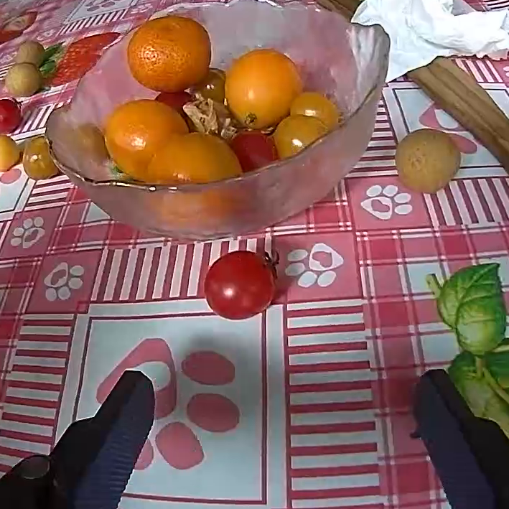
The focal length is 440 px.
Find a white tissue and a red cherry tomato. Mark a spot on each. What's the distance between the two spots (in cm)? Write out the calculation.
White tissue: pixel (427, 21), depth ≈ 19.4 cm
Red cherry tomato: pixel (240, 287), depth ≈ 13.1 cm
Gap in the image plane ≈ 15.8 cm
Depth gap = 19.4 - 13.1 = 6.3 cm
Distance = √(gap in the image plane² + depth gap²) = √(15.8² + 6.3²) = 17.0 cm
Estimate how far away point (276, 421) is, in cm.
12.2
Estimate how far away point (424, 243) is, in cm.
15.3
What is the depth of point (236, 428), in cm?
12.3
